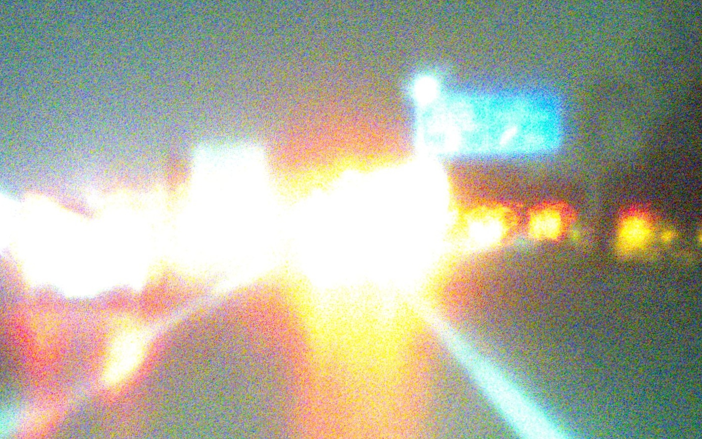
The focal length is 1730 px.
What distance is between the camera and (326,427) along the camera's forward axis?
1226 cm

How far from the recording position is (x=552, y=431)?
40.0 ft

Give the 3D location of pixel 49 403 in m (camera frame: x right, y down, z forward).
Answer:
(-2.30, 1.40, 13.21)

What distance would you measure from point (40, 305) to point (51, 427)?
1465cm

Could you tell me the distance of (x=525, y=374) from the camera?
16118mm

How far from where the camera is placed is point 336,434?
463 inches

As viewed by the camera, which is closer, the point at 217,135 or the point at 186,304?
the point at 186,304

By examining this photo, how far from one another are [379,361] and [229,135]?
1627 inches

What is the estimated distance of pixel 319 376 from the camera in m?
16.3

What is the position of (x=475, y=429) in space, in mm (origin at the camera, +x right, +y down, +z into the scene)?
(890, 1481, 12297)

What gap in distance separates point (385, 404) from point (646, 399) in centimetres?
224

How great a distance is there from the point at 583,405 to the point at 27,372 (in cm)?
560

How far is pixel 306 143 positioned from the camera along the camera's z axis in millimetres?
58543

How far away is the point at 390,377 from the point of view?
16.0 metres

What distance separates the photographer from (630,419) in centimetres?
1319

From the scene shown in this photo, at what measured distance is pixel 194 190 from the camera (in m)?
58.3

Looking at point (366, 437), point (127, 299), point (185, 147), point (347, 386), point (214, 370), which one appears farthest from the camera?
point (185, 147)

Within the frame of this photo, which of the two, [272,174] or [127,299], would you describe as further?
[272,174]

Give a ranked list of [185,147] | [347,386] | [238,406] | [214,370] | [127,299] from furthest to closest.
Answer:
[185,147], [127,299], [214,370], [347,386], [238,406]

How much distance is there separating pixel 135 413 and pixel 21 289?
45.6ft

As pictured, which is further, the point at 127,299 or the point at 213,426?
the point at 127,299

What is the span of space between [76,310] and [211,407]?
13.3 meters

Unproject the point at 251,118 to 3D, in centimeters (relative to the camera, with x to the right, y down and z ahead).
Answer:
(-335, -338, 5831)
